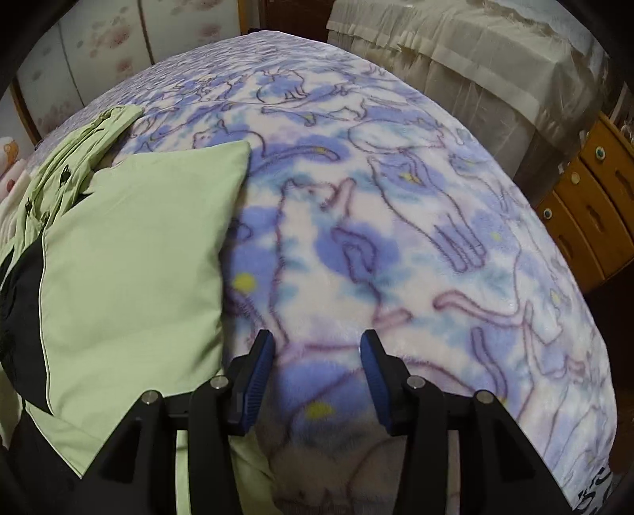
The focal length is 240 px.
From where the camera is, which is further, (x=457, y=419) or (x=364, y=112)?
(x=364, y=112)

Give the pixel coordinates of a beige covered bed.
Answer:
[475, 60]

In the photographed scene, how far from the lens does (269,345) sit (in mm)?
109

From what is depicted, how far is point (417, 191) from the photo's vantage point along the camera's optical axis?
0.520 feet

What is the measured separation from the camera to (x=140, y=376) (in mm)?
86

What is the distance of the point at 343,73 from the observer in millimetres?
261

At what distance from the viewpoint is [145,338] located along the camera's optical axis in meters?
0.097

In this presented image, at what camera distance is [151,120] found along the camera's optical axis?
0.230 meters

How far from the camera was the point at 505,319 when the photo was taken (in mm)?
112

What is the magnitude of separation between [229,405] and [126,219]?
15.5cm

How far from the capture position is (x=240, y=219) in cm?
14.9

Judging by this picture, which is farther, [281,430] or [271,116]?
[271,116]

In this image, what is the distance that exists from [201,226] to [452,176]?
0.194 m

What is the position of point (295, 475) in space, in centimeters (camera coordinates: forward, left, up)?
(8.5, 1.1, -9.7)

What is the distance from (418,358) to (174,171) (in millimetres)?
215

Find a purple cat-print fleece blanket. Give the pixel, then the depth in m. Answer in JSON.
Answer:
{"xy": [416, 237], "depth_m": 0.140}

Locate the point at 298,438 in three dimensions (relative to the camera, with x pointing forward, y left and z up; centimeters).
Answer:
(9.5, 0.9, -7.9)

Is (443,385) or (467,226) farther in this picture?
(467,226)

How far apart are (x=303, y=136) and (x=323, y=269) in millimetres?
126
